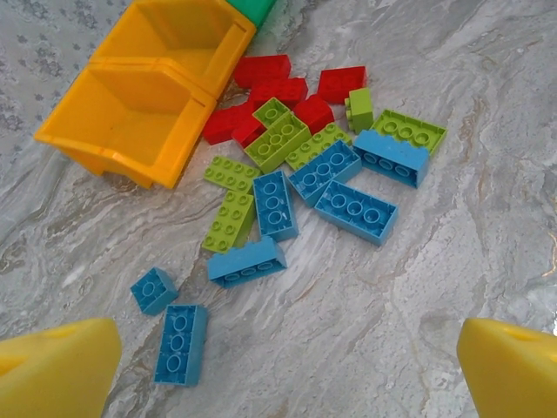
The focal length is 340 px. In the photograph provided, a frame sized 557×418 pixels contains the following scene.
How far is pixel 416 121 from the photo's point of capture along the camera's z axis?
0.319 m

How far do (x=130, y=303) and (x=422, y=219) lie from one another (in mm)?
293

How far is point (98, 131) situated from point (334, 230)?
34.8cm

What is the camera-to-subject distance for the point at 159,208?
1.282 feet

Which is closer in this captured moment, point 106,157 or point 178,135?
point 106,157

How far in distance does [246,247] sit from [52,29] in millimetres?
558

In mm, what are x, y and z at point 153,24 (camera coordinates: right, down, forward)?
(-186, -266, 487)

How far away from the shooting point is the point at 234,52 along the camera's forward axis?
41.7 centimetres

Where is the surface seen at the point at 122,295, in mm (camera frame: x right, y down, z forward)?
(-168, 90, 354)

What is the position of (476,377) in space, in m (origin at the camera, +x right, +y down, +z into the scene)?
(0.049, 0.042, 0.085)

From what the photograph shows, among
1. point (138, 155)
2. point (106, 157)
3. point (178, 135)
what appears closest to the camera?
point (106, 157)

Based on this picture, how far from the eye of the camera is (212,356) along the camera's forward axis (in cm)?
29.5

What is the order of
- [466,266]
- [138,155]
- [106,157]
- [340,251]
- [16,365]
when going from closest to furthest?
[16,365] → [466,266] → [340,251] → [106,157] → [138,155]

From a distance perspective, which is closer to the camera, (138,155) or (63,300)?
(63,300)

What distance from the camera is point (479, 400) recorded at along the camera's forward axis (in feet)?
0.276

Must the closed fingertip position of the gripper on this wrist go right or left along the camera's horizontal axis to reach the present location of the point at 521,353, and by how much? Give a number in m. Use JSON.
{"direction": "right", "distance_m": 0.048}

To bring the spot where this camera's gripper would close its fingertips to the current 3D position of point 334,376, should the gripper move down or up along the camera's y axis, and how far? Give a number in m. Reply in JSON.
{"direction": "down", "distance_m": 0.092}

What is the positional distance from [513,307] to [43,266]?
48.4 centimetres

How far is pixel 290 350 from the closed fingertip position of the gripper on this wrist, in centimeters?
20.1

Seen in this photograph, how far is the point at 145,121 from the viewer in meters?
0.462

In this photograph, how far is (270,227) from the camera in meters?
0.320

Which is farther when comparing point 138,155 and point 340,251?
point 138,155

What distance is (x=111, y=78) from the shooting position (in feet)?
1.387

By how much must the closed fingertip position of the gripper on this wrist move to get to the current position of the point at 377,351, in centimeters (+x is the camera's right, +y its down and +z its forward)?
(7.0, 7.2, 16.4)

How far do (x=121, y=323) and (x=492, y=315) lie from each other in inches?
12.95

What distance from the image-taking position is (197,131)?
0.386 meters

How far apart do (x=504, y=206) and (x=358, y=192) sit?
11.7 cm
